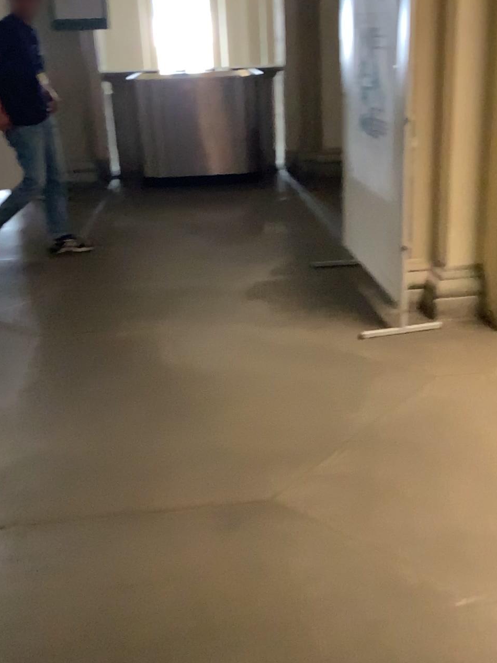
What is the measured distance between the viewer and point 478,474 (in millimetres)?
2843

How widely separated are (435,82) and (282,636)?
290 cm

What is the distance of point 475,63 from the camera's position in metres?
3.92

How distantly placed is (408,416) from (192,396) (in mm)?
911

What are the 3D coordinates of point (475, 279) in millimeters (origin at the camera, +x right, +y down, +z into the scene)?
(1164, -270, 4235)

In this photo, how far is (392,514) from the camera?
265 cm

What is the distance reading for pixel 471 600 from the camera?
7.38ft

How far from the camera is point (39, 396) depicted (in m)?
3.63

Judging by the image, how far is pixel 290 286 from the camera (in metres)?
4.84

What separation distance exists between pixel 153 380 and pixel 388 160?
1.75 meters

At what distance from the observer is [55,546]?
2.59 m

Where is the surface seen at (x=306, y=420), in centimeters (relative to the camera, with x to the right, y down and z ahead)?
(23, 35, 330)

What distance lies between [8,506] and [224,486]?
72 centimetres

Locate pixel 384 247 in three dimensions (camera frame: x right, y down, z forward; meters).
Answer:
(0.75, -0.46, 4.54)

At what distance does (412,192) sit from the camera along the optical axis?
168 inches

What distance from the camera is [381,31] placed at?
167 inches
